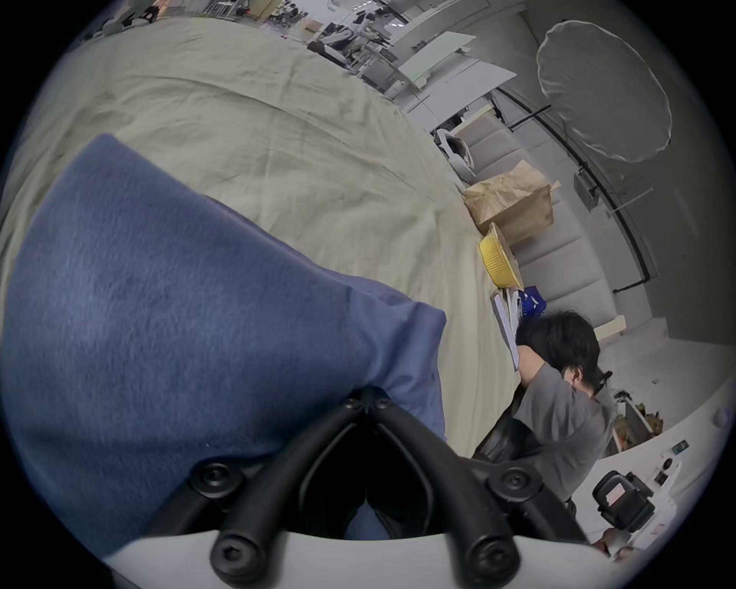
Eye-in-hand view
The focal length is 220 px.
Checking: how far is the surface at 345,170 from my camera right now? 17.9 cm
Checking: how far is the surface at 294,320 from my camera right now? 9.5 cm
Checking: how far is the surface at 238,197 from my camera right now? 9.6 cm
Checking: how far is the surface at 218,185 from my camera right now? 8.8 cm
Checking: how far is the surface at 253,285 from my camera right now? 8.6 cm
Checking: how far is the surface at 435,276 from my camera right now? 22.6 cm
